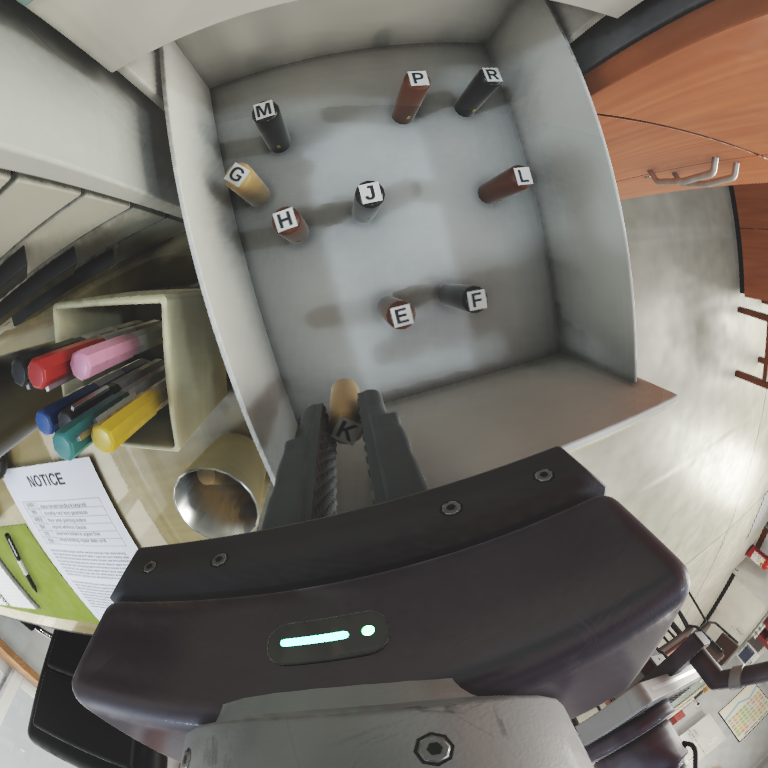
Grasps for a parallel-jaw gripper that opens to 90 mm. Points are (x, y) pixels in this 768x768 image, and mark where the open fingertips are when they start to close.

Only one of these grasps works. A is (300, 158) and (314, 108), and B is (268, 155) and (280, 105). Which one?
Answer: B

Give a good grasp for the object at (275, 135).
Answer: [[250, 133], [297, 127]]

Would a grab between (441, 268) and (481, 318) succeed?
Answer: Yes

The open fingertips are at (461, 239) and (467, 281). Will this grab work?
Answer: No

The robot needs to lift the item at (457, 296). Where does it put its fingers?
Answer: [[455, 323], [464, 269]]

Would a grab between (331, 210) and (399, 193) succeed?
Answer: Yes

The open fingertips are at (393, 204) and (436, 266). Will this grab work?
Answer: No

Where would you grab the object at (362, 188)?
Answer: [[337, 195], [394, 213]]

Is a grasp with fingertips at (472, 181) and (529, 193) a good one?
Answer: Yes

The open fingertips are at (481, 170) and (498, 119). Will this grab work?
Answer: No

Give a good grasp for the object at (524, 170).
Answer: [[488, 162], [515, 209]]

